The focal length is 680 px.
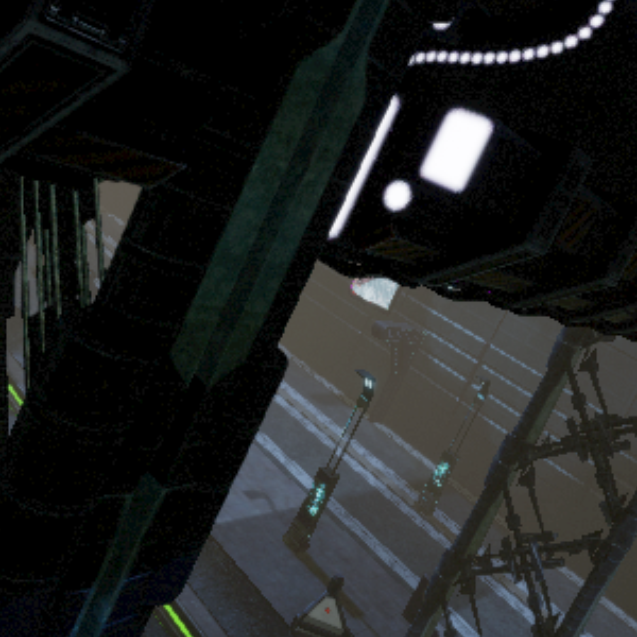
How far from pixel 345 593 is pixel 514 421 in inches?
498

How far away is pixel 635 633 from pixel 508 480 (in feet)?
43.6

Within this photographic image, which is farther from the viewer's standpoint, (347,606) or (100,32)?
(347,606)

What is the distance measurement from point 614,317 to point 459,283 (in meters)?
2.38

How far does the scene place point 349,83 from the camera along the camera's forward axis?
260 cm

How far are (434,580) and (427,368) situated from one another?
16086mm

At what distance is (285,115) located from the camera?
246 cm

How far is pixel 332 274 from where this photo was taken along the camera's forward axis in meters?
35.5

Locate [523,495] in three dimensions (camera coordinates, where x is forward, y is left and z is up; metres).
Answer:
(29.15, -8.29, -6.98)

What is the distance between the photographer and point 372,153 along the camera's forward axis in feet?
10.6

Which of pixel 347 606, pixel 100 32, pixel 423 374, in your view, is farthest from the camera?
pixel 423 374

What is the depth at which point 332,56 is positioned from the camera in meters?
2.46

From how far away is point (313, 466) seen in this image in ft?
84.5

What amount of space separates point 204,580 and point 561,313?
15.2 meters

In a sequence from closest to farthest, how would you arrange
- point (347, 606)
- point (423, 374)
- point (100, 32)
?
point (100, 32), point (347, 606), point (423, 374)

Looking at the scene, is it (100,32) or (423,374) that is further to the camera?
(423,374)

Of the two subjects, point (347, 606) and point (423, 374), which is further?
point (423, 374)

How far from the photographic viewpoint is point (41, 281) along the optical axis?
2760 millimetres

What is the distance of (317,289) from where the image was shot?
118 feet

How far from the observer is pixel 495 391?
29869 millimetres

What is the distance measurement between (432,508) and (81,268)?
2505 centimetres

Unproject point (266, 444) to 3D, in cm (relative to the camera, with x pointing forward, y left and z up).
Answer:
(2557, 195, -443)

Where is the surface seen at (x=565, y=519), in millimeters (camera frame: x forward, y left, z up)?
(28113, -9595, -7589)
